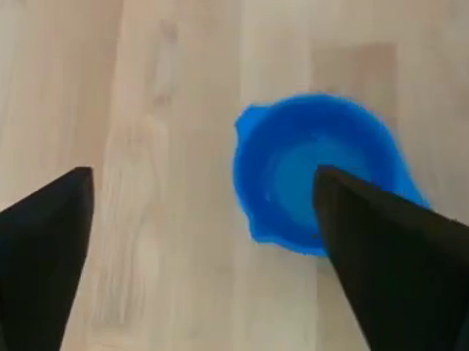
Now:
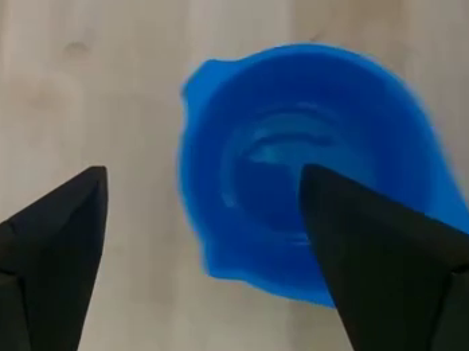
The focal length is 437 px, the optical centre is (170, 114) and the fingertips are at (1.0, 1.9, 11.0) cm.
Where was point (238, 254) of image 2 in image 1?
[272, 226]
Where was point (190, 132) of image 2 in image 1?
[240, 153]
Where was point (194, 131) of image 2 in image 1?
[243, 152]
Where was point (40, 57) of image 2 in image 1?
[138, 106]
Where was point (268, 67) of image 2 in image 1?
[289, 110]
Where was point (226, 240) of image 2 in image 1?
[265, 217]
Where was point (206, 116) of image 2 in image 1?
[251, 142]
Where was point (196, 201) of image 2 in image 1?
[246, 195]
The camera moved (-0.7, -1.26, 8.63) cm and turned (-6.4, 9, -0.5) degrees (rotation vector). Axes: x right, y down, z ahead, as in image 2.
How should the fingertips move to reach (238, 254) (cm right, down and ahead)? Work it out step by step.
In image 1: (272, 226)
Lens distortion: small
Corrected for the turn = (272, 226) rotated by (6.4, -9, 0.5) degrees = (199, 174)
Disparity in y = 174 - 254 = -80 px
Pixels from centre = 174 - 114 = 60 px
Depth = (focal length · move down - pixels from centre · move ahead) / disparity = (437 · (-1.26) - 60 · 8.63) / (-80) = (-550.62 - 517.8) / (-80) = -1068.42 / (-80) = 13.4 cm
Right of the camera = (x - centre x) · depth / focal length = (238 - 170) · 13.4 / 437 = 2.1 cm
Down from the camera = (y - centre y) · depth / focal length = (254 - 114) · 13.4 / 437 = 4.3 cm
Offset = (right, down, depth) - fingertips = (2.1, 4.3, 13.4) - (1.0, 1.9, 11.0) = (1.1, 2.4, 2.4) cm
If I closed now, would that point be between the fingertips? no
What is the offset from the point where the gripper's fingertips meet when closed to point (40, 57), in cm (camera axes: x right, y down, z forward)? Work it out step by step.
In image 1: (138, 106)
Lens distortion: small
Corrected for the turn = (138, 106) rotated by (6.4, -9, 0.5) degrees = (67, 55)
Disparity in x = 67 - 40 = 27 px
Pixels from centre = 67 - 170 = -103 px
Depth = (focal length · move right - pixels from centre · move ahead) / disparity = (437 · (-0.7) - (-103) · 8.63) / 27 = (-305.9 - (-888.89)) / 27 = 582.99 / 27 = 21.6 cm
Right of the camera = (x - centre x) · depth / focal length = (40 - 170) · 21.6 / 437 = -6.4 cm
Down from the camera = (y - centre y) · depth / focal length = (57 - 114) · 21.6 / 437 = -2.8 cm
Offset = (right, down, depth) - fingertips = (-6.4, -2.8, 21.6) - (1.0, 1.9, 11.0) = (-7.4, -4.7, 10.6) cm
If I closed now, would that point be between the fingertips? no
